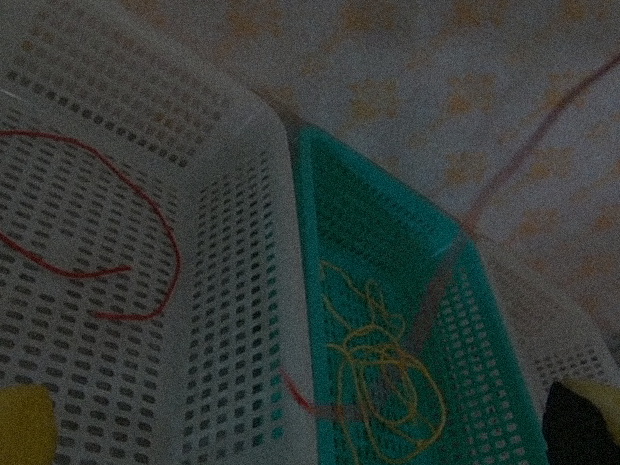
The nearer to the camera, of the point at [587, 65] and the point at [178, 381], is the point at [178, 381].
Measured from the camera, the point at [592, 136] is 571 mm away.
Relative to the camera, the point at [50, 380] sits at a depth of 318 mm.
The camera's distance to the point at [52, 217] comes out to 385 mm.
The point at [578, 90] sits 527 mm from the camera.
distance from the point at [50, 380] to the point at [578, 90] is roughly 514 mm
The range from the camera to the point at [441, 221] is 615 mm.
